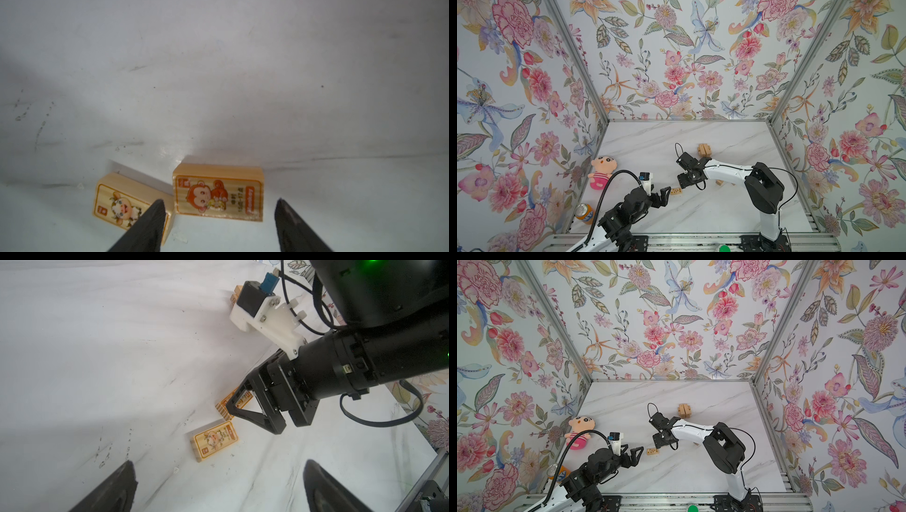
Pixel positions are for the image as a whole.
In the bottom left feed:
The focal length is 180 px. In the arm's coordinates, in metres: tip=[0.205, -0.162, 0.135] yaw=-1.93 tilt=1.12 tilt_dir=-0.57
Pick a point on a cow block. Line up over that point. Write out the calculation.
Cow block: at (214, 441)
Going straight down, the gripper lands at: (171, 488)
Error right in the image ≈ 0.044 m
Error up in the image ≈ 0.048 m
Image right, in the arm's axes = (cos(yaw), sin(yaw)) = (cos(-1.93), sin(-1.93)) = (-0.352, -0.936)
Image up, in the arm's axes = (-sin(yaw), cos(yaw)) = (0.936, -0.352)
Move = error right * image right + error up * image up = 0.044 * (-0.352, -0.936) + 0.048 * (0.936, -0.352) = (0.029, -0.058) m
Goal = tip + move = (0.205, -0.162) + (0.029, -0.058) = (0.234, -0.220) m
Distance to move = sqrt(0.029^2 + (-0.058)^2) = 0.065 m
Lined up before the move (within 0.02 m)? 0.065 >= 0.02, so no
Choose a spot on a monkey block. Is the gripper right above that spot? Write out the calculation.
Monkey block: at (223, 409)
Going straight down, the gripper lands at: (171, 488)
Error right in the image ≈ 0.060 m
Error up in the image ≈ 0.092 m
Image right, in the arm's axes = (cos(yaw), sin(yaw)) = (cos(-1.93), sin(-1.93)) = (-0.352, -0.936)
Image up, in the arm's axes = (-sin(yaw), cos(yaw)) = (0.936, -0.352)
Move = error right * image right + error up * image up = 0.060 * (-0.352, -0.936) + 0.092 * (0.936, -0.352) = (0.065, -0.089) m
Goal = tip + move = (0.205, -0.162) + (0.065, -0.089) = (0.270, -0.251) m
Distance to move = sqrt(0.065^2 + (-0.089)^2) = 0.110 m
Lined up (within 0.02 m)? 0.110 >= 0.02, so no
